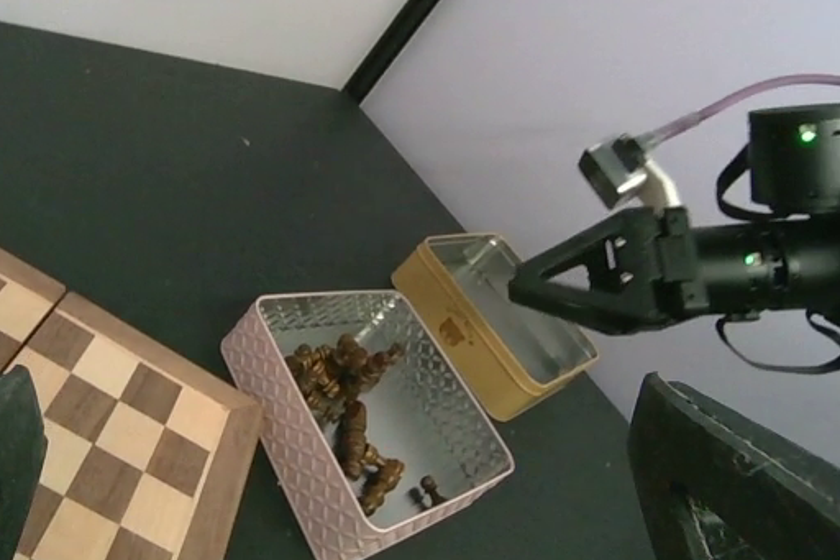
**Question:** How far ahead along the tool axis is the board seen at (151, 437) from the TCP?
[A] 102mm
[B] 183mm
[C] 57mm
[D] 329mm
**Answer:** B

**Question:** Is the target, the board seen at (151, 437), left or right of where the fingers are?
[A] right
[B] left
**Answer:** B

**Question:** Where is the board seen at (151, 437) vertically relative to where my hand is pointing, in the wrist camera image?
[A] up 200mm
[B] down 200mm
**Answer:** B

